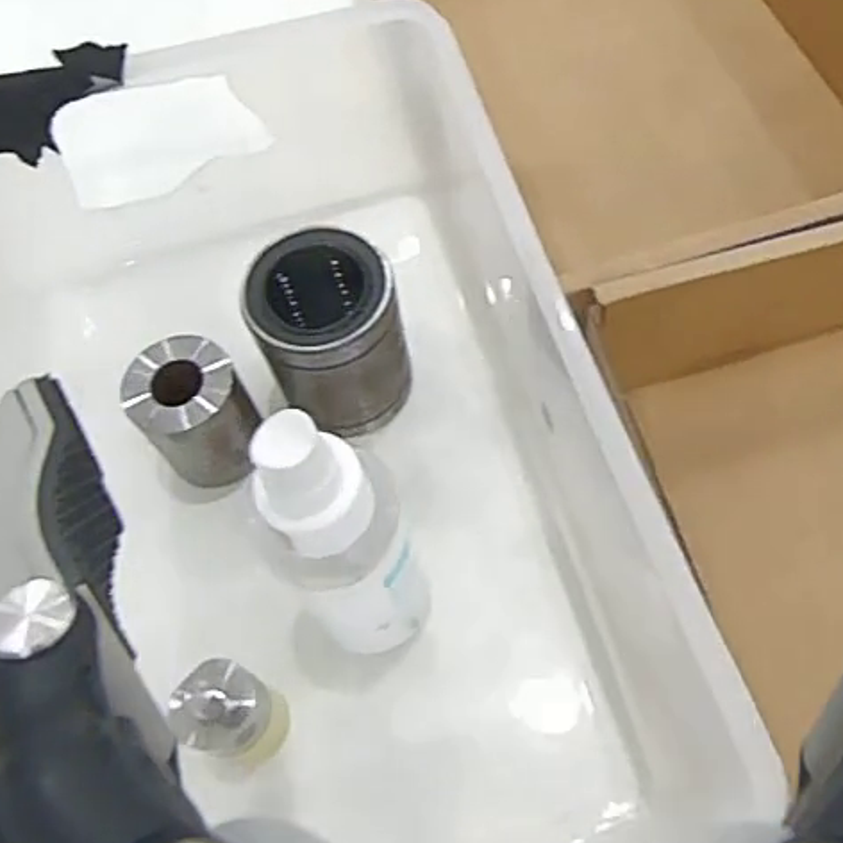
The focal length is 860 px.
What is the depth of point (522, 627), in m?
0.299
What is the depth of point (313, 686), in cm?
28.8
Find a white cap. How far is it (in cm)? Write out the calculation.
Pixel: (311, 486)
Edge pixels: (254, 434), (362, 535)
Apparent size = sqrt((362 - 254)^2 + (535 - 434)^2) = 148 px
True size ≈ 4.0 cm
Depth = focal length * true size / apparent size = 860 * 4.0 / 148 = 23.2 cm
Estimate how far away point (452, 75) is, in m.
0.304
